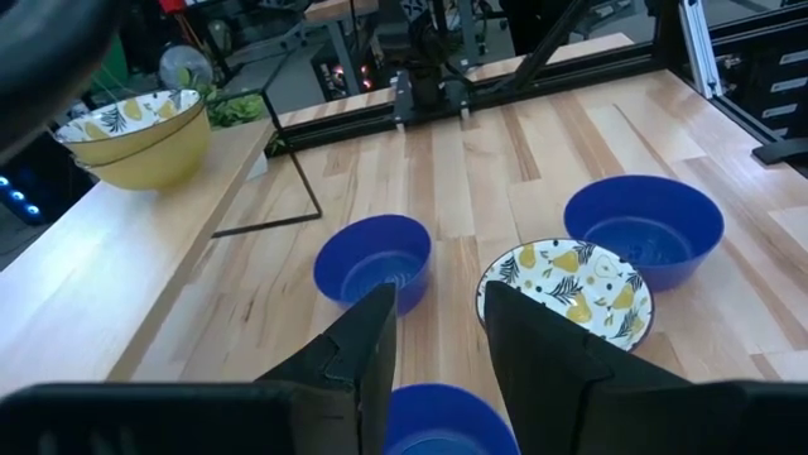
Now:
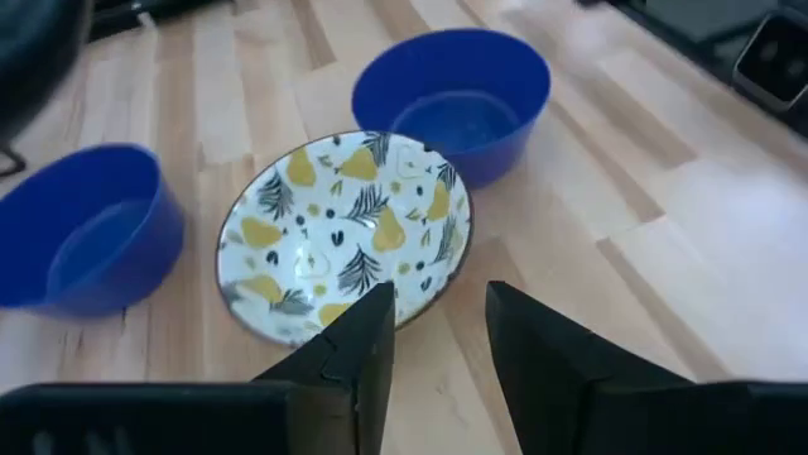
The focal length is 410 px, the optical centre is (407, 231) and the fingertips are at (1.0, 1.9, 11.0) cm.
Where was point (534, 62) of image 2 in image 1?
[712, 212]
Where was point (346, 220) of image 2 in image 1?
[549, 296]
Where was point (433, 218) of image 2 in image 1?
[617, 307]
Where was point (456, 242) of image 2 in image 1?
[637, 326]
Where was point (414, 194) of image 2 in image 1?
[604, 288]
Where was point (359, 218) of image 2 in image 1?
[558, 296]
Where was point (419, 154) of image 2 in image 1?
[615, 263]
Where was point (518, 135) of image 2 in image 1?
[691, 263]
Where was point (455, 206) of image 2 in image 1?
[638, 302]
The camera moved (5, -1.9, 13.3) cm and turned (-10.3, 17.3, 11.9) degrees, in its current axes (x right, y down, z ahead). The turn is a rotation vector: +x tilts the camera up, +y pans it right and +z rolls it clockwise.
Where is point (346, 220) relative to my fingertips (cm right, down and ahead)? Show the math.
In image 1: (549, 296)
Lens distortion: small
Corrected for the turn = (549, 296) rotated by (10.3, -17.3, -11.9) degrees = (422, 204)
Parallax in x = 422 - 346 = 76 px
Pixels from centre = 422 - 407 = 15 px
Depth = (focal length * move right - pixels from centre * move ahead) / parallax = (410 * 5 - 15 * 13.3) / 76 = (2050 - 199.5) / 76 = 1850.5 / 76 = 24.3 cm
Right of the camera = (x - centre x) * depth / focal length = (346 - 407) * 24.3 / 410 = -3.6 cm
Down from the camera = (y - centre y) * depth / focal length = (220 - 231) * 24.3 / 410 = -0.7 cm
From the fingertips = (right, down, depth) - fingertips = (-3.6, -0.7, 24.3) - (1.0, 1.9, 11.0) = (-4.6, -2.6, 13.3) cm
If I closed now, would that point be between the fingertips? no
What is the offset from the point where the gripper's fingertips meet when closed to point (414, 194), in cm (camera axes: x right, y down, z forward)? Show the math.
In image 1: (604, 288)
Lens distortion: small
Corrected for the turn = (604, 288) rotated by (10.3, -17.3, -11.9) degrees = (467, 186)
Parallax in x = 467 - 414 = 53 px
Pixels from centre = 467 - 407 = 60 px
Depth = (focal length * move right - pixels from centre * move ahead) / parallax = (410 * 5 - 60 * 13.3) / 53 = (2050 - 798) / 53 = 1252 / 53 = 23.6 cm
Right of the camera = (x - centre x) * depth / focal length = (414 - 407) * 23.6 / 410 = 0.4 cm
Down from the camera = (y - centre y) * depth / focal length = (194 - 231) * 23.6 / 410 = -2.1 cm
From the fingertips = (right, down, depth) - fingertips = (0.4, -2.1, 23.6) - (1.0, 1.9, 11.0) = (-0.6, -4.0, 12.6) cm
If I closed now, would that point be between the fingertips? no
